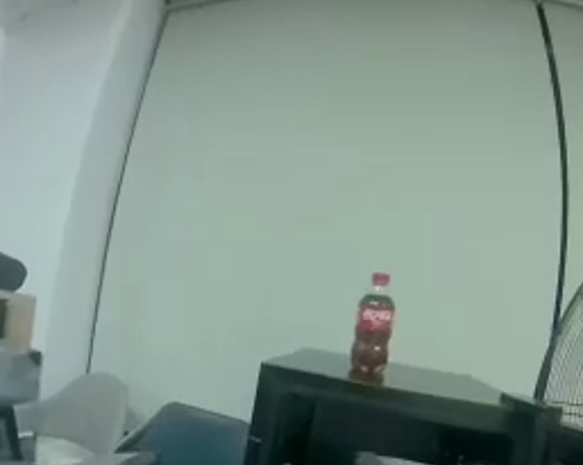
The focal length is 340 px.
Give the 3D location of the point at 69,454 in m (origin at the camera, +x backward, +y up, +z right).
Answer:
(-0.936, -0.798, -0.813)

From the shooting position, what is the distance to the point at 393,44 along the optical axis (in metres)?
1.26

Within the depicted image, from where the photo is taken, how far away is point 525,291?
3.184 ft

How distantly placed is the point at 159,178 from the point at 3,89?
4.091 ft

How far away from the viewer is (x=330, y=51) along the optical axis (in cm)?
130.8

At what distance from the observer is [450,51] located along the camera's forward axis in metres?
1.21

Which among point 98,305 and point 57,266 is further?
point 98,305

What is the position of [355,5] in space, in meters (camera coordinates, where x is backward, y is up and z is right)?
(-1.346, 0.955, 0.276)

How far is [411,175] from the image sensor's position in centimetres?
112.8

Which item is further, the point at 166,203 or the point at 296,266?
the point at 166,203

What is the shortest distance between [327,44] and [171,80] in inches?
26.93

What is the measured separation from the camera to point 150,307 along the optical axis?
120.3cm

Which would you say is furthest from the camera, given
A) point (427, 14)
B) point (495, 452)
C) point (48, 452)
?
point (427, 14)

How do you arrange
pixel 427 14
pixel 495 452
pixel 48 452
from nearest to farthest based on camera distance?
pixel 495 452 < pixel 48 452 < pixel 427 14

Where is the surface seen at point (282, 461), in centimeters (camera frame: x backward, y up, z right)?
(-42.9, -33.1, -0.8)

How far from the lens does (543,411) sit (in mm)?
302

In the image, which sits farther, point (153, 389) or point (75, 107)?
point (75, 107)

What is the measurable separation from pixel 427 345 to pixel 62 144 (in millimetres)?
1570

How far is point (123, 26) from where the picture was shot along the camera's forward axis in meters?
1.34

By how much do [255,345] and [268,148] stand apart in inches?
27.74

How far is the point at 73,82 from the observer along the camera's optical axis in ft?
4.38

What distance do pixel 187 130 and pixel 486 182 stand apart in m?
1.12

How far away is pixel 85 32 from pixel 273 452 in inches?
75.17
